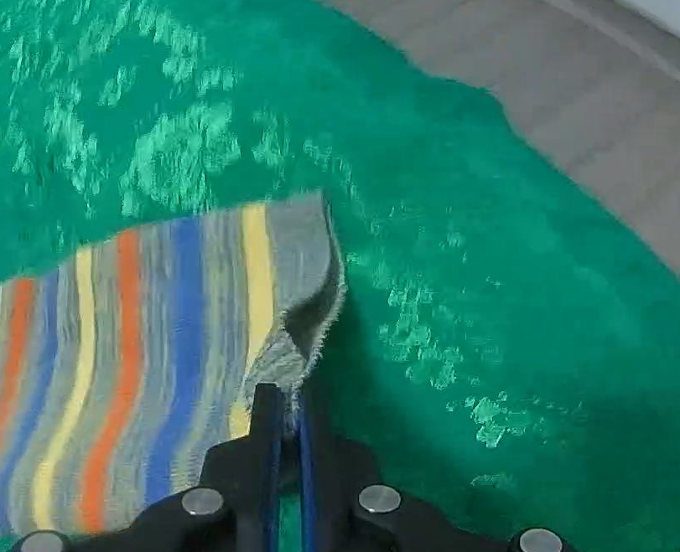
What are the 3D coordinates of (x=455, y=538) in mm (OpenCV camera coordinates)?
(18, 39, 70)

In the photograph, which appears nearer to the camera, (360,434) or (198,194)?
(360,434)

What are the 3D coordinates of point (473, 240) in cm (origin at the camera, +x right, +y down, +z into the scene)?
(4.2, -1.1, 15.8)

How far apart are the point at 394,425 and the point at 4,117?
361 mm

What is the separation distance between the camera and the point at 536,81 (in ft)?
2.604

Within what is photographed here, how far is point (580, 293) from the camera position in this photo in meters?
0.141

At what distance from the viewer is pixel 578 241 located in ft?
0.489

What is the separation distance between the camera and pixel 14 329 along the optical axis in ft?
0.669

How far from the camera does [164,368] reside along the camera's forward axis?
16.8 cm

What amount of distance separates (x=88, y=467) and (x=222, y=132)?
0.483ft

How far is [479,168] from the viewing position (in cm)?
17.0

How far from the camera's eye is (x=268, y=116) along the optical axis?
0.687ft

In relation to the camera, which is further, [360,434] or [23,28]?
[23,28]

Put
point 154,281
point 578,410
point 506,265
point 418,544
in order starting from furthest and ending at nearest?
1. point 154,281
2. point 506,265
3. point 578,410
4. point 418,544

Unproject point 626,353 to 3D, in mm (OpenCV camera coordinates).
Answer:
(81, 22, 129)

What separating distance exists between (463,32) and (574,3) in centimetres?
24.1

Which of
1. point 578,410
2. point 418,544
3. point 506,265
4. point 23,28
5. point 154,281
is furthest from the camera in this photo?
point 23,28

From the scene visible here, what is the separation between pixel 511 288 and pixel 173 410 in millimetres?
112

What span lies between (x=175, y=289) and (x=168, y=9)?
212 millimetres

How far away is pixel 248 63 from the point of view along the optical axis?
230 millimetres

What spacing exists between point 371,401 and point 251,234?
0.233ft

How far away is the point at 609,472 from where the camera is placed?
117 millimetres

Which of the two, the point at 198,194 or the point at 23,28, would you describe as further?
the point at 23,28
